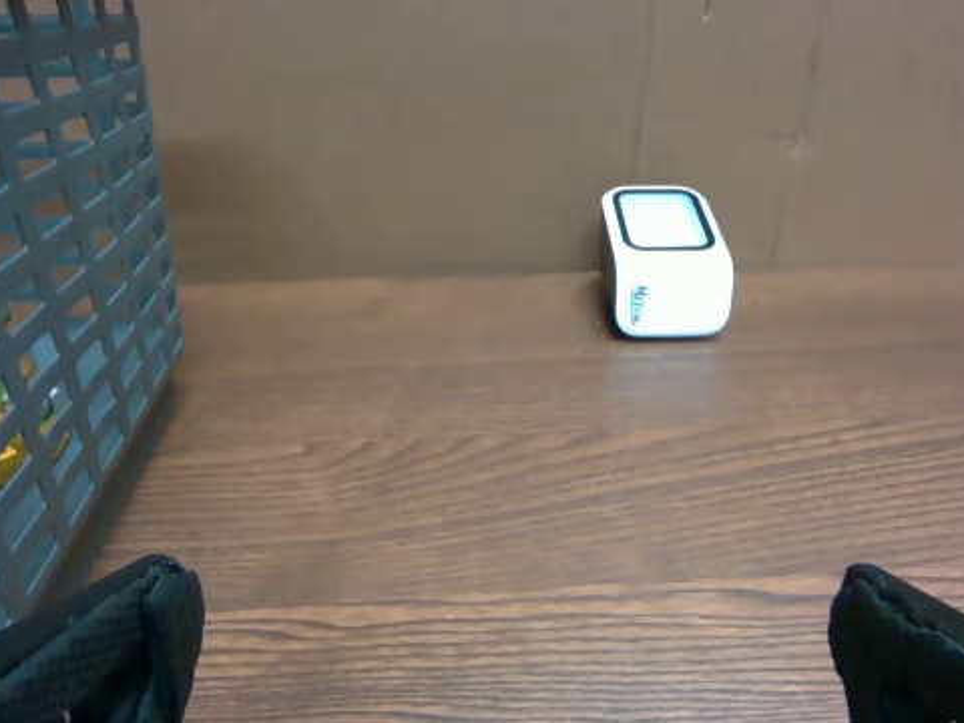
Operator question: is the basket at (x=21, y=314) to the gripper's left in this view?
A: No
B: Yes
B
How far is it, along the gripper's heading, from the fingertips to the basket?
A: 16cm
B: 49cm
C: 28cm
A
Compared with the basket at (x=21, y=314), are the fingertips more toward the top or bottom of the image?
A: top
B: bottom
B
